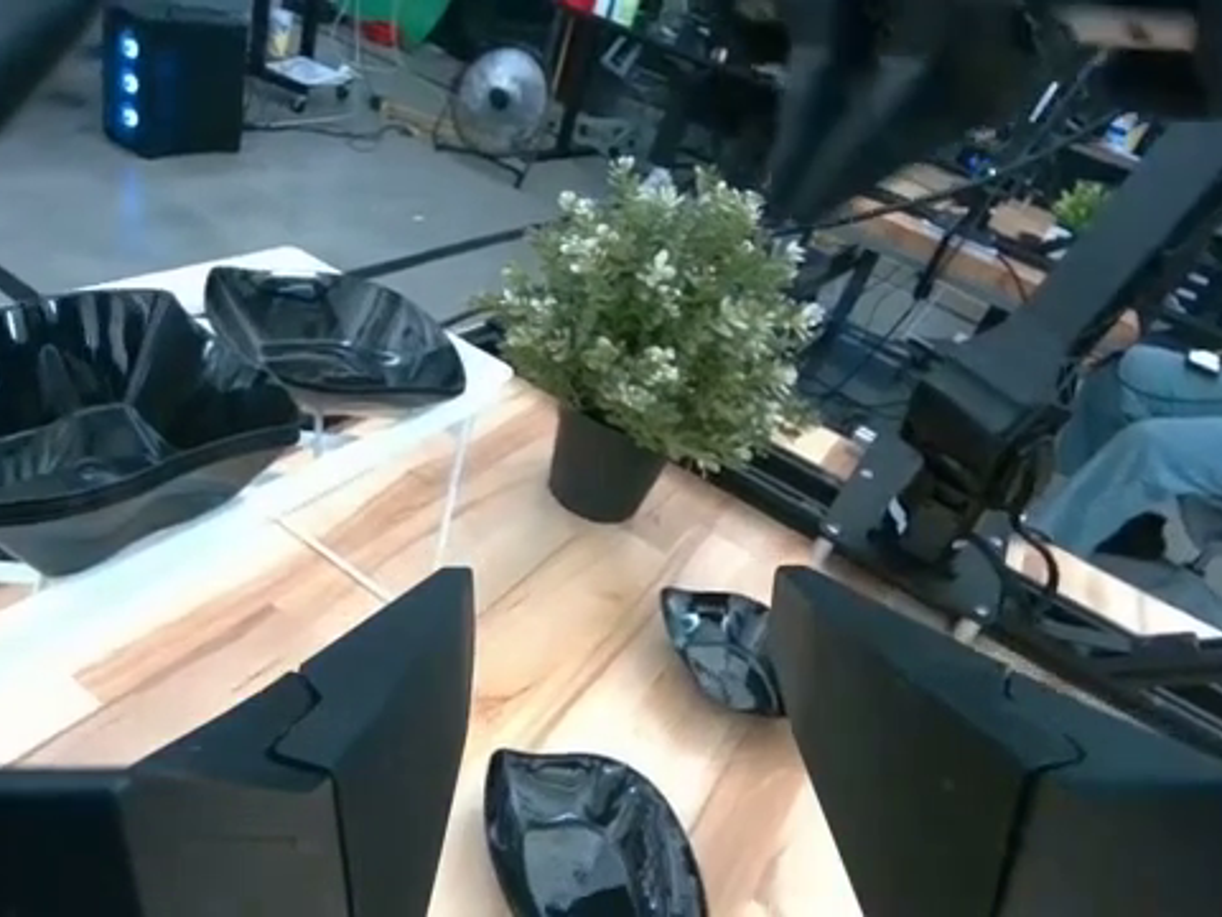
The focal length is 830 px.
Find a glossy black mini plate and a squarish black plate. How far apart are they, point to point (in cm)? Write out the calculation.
Glossy black mini plate: at (584, 829), depth ≈ 33.5 cm
Squarish black plate: at (362, 355), depth ≈ 31.1 cm
Gap in the image plane ≈ 20.7 cm
Depth gap = 33.5 - 31.1 = 2.4 cm
Distance = √(gap in the image plane² + depth gap²) = √(20.7² + 2.4²) = 20.8 cm
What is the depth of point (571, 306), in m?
0.45
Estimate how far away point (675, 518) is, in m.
0.57
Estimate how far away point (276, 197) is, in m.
3.14
